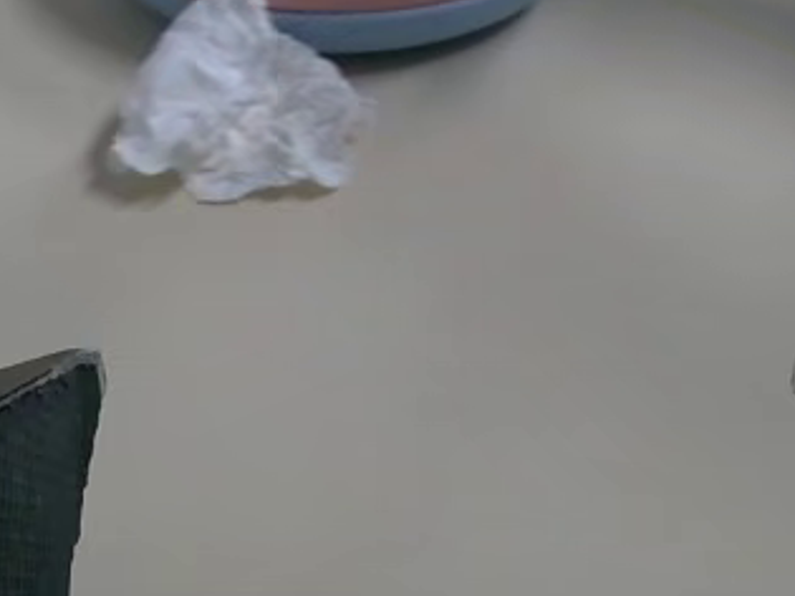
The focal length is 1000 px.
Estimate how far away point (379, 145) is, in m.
0.302
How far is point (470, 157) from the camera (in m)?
0.297
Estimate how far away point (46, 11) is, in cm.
35.8
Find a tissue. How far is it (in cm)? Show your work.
Location: (238, 109)
Endpoints: (149, 56), (348, 149)
Span in the image = sqrt((348 - 149)^2 + (149 - 56)^2) = 220 px
Actual span: about 6.3 cm
Distance = focal length * actual span / span in the image = 1000 * 6.3 / 220 = 28.6 cm
